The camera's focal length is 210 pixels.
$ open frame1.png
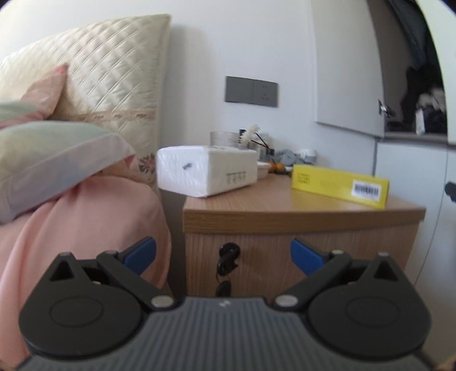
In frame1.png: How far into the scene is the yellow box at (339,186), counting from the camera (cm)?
27.9 cm
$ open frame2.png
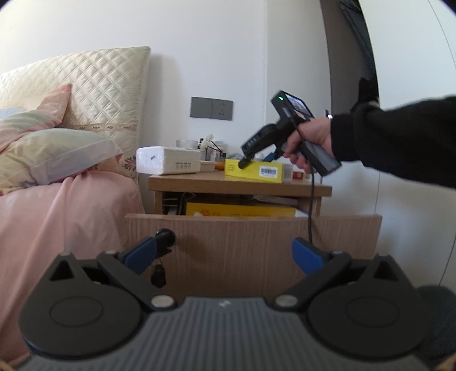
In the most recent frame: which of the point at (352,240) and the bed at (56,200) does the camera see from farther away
the point at (352,240)
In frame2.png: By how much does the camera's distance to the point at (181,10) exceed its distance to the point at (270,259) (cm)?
43.4 cm
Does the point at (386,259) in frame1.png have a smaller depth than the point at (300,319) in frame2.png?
no
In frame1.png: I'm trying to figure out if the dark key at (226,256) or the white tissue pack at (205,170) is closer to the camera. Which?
the dark key
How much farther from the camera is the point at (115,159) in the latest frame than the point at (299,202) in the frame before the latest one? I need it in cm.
29.2 cm
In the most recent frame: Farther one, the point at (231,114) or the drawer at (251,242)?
the point at (231,114)
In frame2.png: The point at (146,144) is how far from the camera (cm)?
77.3 cm
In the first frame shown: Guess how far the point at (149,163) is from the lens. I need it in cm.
50.3 cm
